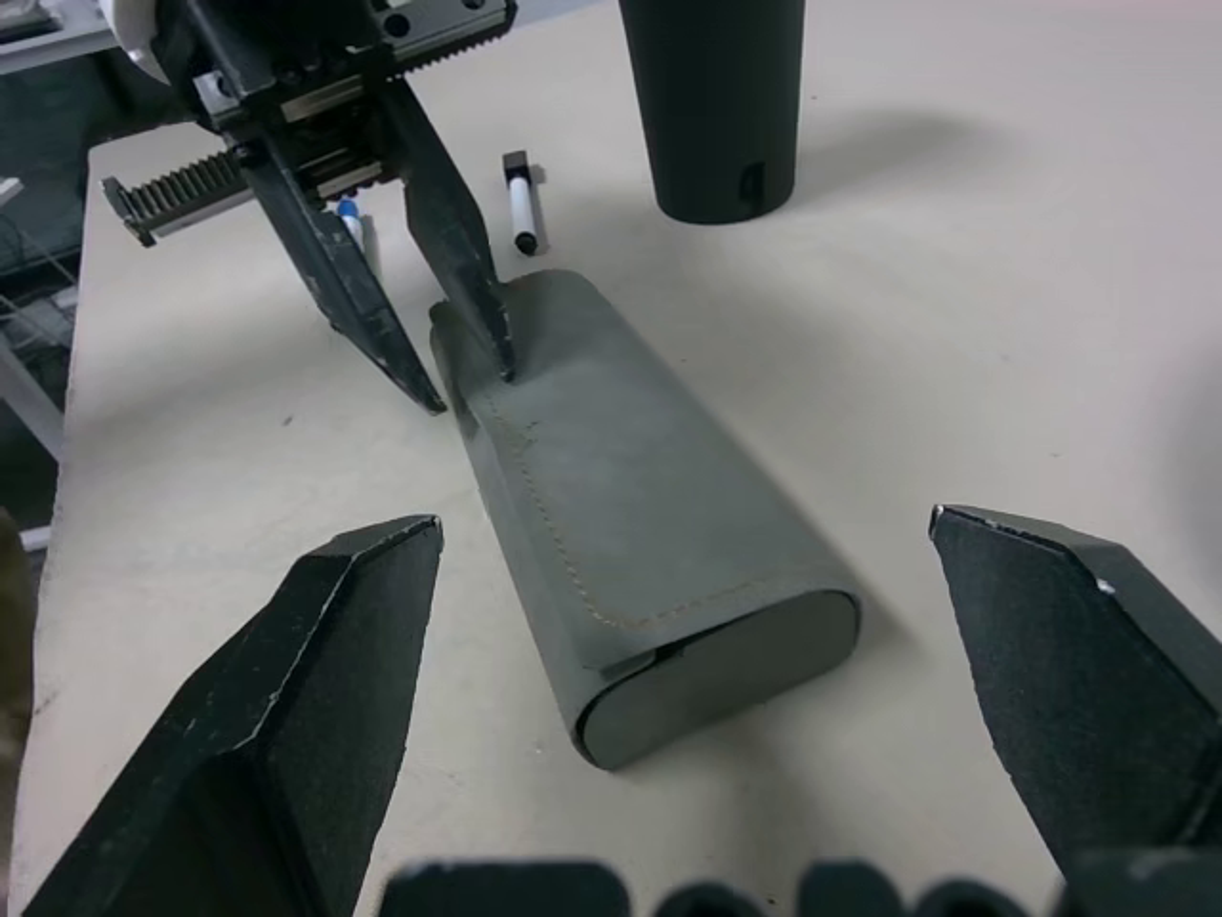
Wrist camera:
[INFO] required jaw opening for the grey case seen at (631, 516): 5.2 cm.
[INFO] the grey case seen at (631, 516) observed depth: 14.2 cm.
